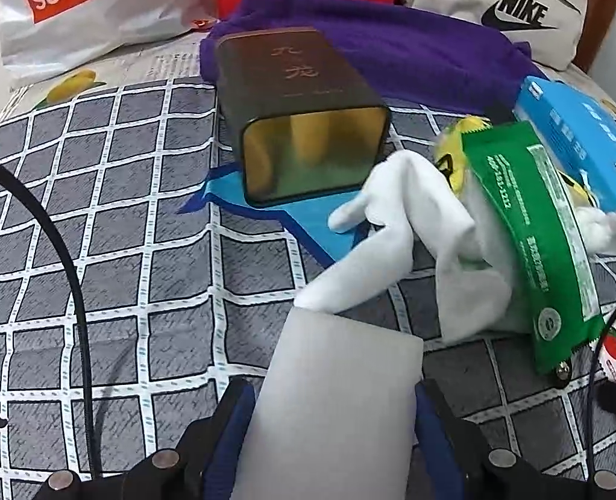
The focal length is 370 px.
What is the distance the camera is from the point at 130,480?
6.0 centimetres

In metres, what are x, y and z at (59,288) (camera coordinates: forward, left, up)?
(0.171, 0.137, -0.017)

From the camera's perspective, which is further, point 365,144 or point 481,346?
point 365,144

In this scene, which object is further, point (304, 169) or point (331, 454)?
point (304, 169)

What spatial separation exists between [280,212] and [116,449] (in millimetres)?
151

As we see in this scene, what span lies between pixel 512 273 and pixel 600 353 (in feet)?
0.293

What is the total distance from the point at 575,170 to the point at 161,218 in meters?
0.278

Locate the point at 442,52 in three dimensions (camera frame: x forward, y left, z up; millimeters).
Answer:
(372, -152, 238)

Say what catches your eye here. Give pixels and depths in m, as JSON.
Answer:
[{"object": "white rectangular foam sponge", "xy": [339, 434], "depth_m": 0.098}]

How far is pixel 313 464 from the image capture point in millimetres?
92

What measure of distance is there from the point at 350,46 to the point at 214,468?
15.61 inches

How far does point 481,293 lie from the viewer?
0.466ft

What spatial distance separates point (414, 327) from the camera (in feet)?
0.547

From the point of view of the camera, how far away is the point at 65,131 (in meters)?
0.240

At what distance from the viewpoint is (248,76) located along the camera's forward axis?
0.190m

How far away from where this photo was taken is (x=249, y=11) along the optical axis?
1.180 ft

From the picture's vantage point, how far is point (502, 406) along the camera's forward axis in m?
0.145
